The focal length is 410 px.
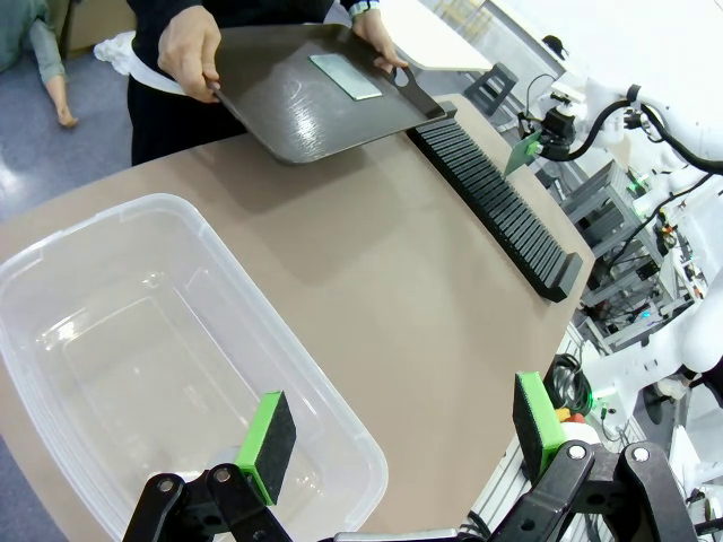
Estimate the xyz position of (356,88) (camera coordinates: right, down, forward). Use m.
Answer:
(-0.008, -0.304, 0.616)

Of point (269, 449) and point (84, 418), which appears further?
point (84, 418)

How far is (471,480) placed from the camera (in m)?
0.475

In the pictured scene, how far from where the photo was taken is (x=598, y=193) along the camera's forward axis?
2218 millimetres

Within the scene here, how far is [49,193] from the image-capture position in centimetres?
121.8

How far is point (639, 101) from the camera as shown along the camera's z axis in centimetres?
63.2

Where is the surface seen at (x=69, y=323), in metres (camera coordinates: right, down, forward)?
(-0.285, 0.045, 0.327)

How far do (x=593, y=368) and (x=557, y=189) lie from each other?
7.430 feet

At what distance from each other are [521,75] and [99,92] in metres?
3.534

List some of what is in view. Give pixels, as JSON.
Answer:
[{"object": "clear box", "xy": [147, 351]}]

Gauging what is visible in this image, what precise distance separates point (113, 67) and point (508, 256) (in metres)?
2.067

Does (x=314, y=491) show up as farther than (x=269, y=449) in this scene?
Yes

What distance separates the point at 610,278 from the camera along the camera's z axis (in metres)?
2.392

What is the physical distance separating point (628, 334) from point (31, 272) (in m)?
3.134

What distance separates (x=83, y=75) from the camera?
4.996 ft

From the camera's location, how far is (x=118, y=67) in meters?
1.633

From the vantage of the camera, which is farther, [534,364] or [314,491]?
[534,364]

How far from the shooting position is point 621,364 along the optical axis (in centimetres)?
82.9
